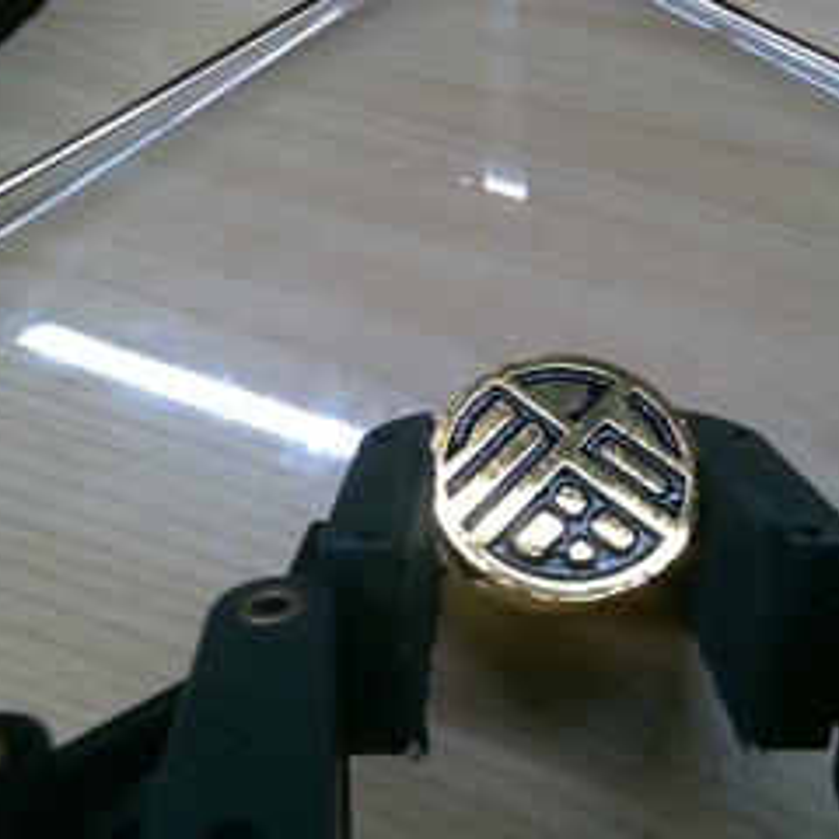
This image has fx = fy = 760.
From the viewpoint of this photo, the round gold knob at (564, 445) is 0.09 m away.
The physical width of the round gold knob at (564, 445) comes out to 0.03 m.
